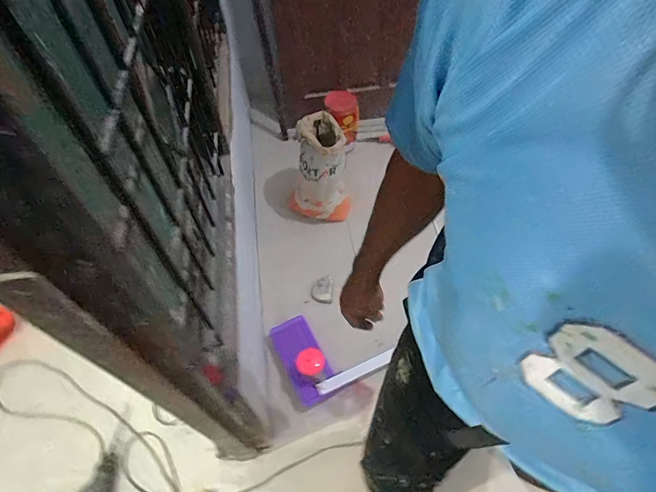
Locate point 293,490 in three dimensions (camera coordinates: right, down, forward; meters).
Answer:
(-0.095, 0.678, 1.080)

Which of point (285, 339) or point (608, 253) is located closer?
point (608, 253)

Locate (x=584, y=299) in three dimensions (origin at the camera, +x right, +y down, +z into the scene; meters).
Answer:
(0.135, 0.028, 0.204)

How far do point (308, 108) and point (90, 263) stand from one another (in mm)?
1484

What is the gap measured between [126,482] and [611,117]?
4.357ft

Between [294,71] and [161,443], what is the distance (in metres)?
1.522

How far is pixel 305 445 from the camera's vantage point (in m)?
1.149

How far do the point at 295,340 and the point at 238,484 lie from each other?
433mm

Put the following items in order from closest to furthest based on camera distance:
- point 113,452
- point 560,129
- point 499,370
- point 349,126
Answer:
point 560,129 < point 499,370 < point 113,452 < point 349,126

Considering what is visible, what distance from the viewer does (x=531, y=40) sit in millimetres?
187

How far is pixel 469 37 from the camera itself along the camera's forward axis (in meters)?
0.215

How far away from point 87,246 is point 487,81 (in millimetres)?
619

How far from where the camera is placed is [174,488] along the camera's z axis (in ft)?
3.525

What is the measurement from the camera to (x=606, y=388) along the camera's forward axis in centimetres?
22.3

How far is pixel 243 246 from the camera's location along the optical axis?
170.8cm

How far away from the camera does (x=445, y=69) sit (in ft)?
0.779

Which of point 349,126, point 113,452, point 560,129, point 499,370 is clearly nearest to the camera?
point 560,129

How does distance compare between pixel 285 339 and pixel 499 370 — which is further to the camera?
pixel 285 339

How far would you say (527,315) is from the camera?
0.235 meters

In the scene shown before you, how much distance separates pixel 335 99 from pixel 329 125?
249mm

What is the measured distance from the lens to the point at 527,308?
9.16 inches

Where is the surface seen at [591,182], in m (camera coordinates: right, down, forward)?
(0.120, -0.029, 0.177)

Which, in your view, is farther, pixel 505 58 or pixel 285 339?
pixel 285 339
